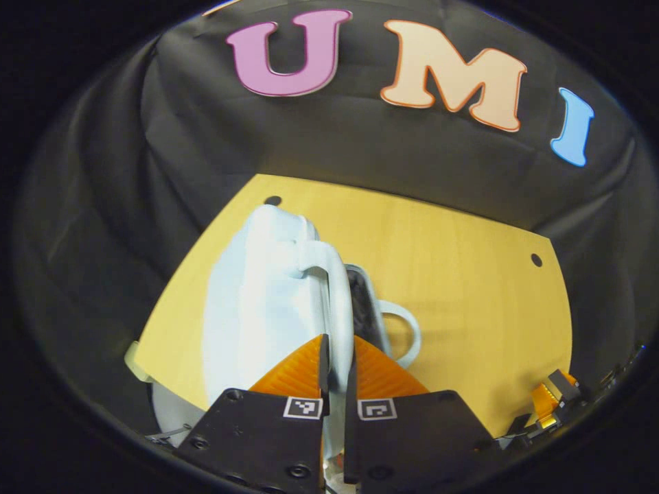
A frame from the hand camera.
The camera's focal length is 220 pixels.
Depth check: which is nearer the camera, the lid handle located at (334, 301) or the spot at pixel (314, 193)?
The lid handle located at (334, 301)
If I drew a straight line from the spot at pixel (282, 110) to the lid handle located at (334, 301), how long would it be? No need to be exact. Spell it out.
Fifty-six centimetres
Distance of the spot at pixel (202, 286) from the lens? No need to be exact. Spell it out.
Forty-four centimetres
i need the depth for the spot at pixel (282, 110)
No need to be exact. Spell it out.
Forty-six centimetres
